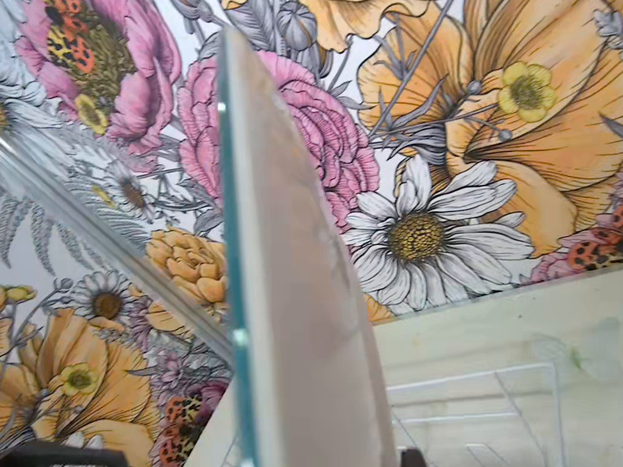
I need the actual distance from pixel [279, 61] to pixel [84, 343], not the on-screen one. Give it in cm. Number only. 68.2
Can you tell how far pixel [179, 388] is from the camera in cm? Number only. 97.7
Along the viewing direction, how far away is pixel [84, 343] in cm? Number only. 88.9
Checking: how far is pixel [178, 18] from my camera right now in cm? Number only. 55.0
Answer this for the image: pixel [178, 212] closer to the camera than pixel [115, 455]? Reply YES or NO. NO
Nearer to camera: pixel [279, 61], or pixel [99, 340]? pixel [279, 61]
